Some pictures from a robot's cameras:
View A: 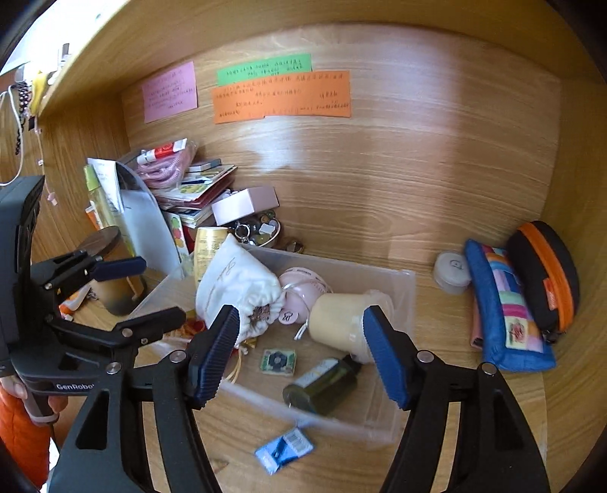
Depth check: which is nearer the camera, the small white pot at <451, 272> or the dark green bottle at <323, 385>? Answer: dark green bottle
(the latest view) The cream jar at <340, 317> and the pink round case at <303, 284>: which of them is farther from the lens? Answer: pink round case
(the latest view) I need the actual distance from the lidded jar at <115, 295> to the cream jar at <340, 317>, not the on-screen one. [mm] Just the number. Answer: 305
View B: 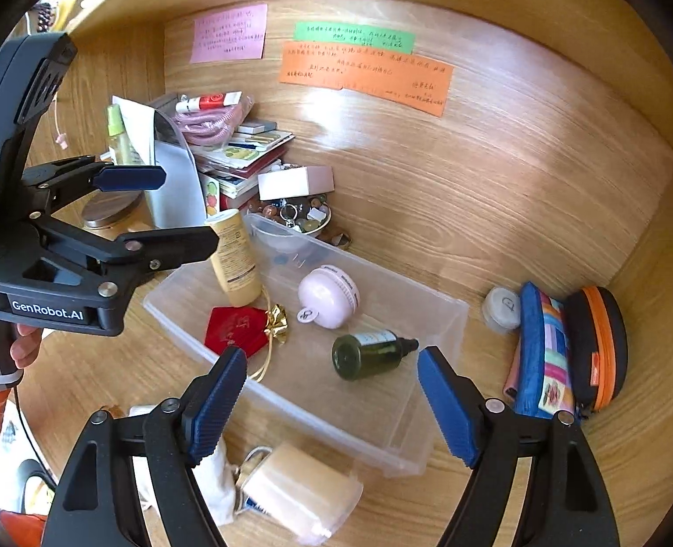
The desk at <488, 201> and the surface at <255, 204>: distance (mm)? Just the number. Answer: 295
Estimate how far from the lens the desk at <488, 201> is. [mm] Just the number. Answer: 282
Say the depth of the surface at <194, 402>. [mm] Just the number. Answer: 69
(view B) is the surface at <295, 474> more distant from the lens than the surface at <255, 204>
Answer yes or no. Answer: no
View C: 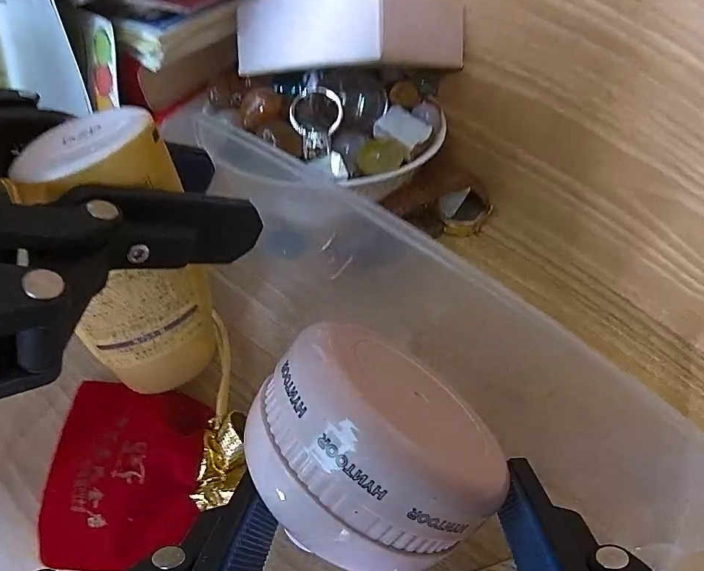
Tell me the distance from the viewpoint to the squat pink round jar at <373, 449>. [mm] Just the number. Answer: 75
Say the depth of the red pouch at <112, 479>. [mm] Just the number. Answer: 123
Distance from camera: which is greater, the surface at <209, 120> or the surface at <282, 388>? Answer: surface at <209, 120>
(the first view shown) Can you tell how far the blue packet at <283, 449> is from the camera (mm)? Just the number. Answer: 148
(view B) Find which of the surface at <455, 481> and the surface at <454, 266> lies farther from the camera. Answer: surface at <454, 266>
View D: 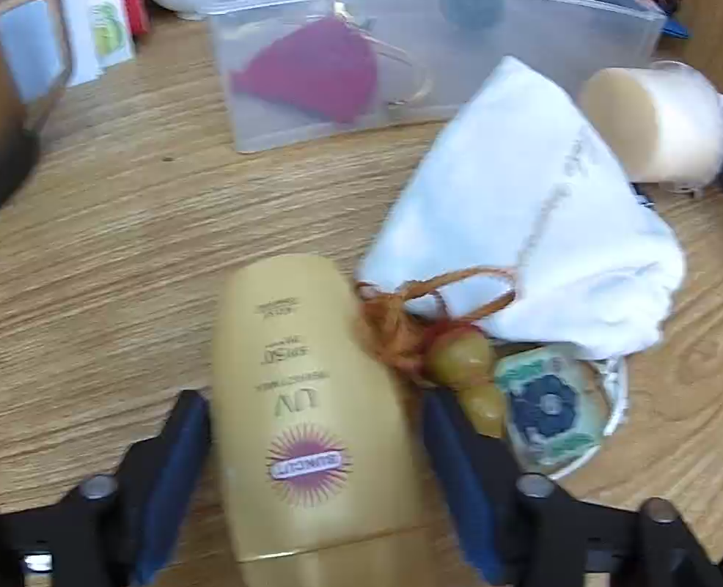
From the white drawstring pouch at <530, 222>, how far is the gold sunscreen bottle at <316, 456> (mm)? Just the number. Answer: 91
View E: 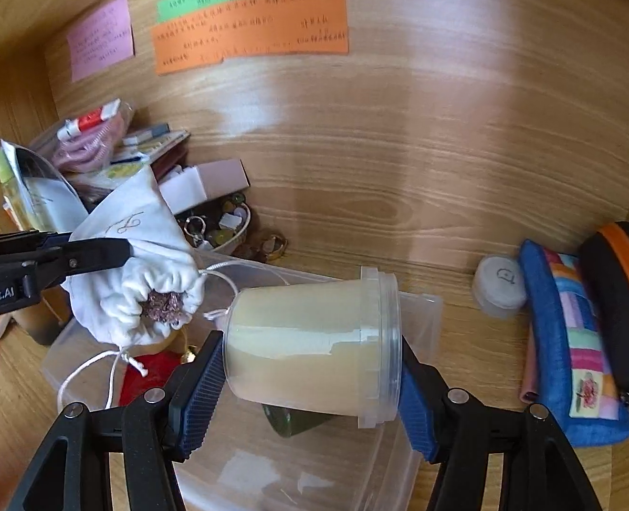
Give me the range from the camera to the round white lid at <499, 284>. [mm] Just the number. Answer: 245
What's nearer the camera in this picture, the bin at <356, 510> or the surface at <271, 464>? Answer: bin at <356, 510>
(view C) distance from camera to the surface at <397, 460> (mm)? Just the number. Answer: 75
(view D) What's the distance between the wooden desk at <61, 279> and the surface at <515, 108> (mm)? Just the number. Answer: 181
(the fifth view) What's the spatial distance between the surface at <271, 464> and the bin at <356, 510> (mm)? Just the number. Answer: 69
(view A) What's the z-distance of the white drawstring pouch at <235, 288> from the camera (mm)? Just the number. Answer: 227
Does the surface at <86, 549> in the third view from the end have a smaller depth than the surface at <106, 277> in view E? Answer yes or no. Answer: yes
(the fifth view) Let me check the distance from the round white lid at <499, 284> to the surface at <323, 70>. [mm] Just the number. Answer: 254
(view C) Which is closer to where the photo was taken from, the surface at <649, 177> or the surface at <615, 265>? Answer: surface at <649, 177>
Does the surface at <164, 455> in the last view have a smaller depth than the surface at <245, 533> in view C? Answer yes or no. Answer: yes
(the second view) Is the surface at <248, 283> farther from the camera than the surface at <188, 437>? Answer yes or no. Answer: yes
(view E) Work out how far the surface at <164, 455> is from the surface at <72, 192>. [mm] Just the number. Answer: 276
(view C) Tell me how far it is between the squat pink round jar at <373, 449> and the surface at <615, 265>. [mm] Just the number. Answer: 194
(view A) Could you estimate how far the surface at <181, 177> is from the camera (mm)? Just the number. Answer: 294
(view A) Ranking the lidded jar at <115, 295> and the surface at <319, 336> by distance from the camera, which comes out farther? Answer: lidded jar at <115, 295>
